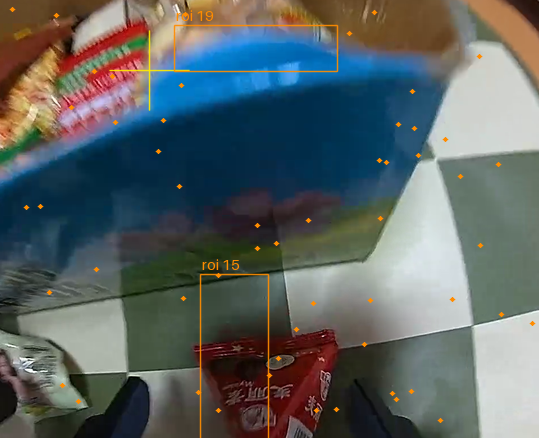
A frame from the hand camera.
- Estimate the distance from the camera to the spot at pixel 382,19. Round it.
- 9 centimeters
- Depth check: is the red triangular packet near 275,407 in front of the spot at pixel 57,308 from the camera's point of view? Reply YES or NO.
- YES
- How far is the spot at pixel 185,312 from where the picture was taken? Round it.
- 15 centimeters
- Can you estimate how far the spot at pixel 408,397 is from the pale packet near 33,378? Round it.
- 17 centimeters
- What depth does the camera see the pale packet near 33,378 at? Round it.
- 13 centimeters
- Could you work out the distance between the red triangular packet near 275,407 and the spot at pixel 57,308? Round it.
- 13 centimeters
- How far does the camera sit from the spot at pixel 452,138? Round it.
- 15 centimeters
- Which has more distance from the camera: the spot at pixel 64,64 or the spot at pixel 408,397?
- The spot at pixel 64,64
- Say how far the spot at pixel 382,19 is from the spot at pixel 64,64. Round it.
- 17 centimeters
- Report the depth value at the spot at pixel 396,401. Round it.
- 12 centimeters
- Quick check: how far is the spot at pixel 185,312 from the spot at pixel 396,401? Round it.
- 10 centimeters
